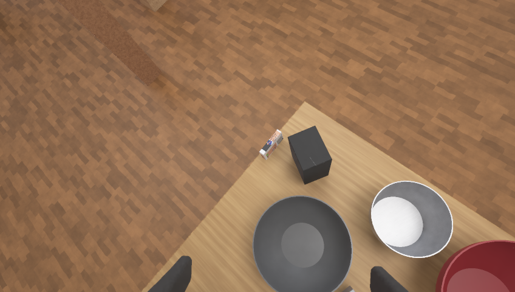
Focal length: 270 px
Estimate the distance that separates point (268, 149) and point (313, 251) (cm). 17.6
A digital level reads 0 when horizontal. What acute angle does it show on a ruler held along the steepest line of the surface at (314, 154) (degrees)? 0
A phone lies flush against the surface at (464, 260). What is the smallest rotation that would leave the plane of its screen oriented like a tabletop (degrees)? 54
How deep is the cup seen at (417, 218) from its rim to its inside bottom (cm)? 6.6
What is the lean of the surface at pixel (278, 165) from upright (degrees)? 90
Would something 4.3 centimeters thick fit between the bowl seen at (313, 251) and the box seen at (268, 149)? yes
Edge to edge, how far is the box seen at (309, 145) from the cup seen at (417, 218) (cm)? 7.2
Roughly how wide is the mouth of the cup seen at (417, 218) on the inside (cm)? 9.4
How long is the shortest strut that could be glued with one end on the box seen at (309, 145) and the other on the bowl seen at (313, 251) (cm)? 2.7
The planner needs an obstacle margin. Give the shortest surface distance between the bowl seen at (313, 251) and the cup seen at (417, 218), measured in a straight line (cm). 3.1
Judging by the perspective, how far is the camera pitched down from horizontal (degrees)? 68
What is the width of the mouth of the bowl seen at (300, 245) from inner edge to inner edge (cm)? 13.2
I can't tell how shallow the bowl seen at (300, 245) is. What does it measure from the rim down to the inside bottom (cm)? 5.9
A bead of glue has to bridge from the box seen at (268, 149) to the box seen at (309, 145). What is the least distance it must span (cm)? 3.3
